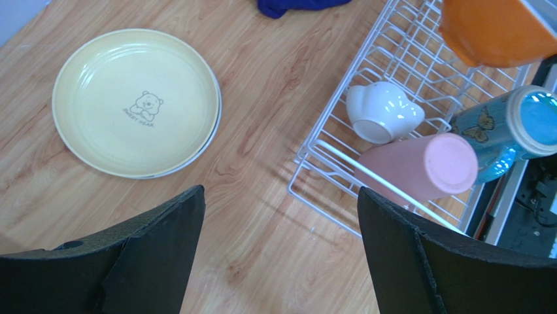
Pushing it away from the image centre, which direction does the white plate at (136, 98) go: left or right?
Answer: left
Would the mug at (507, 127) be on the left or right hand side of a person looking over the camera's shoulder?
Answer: right
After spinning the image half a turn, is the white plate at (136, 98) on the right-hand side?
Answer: yes
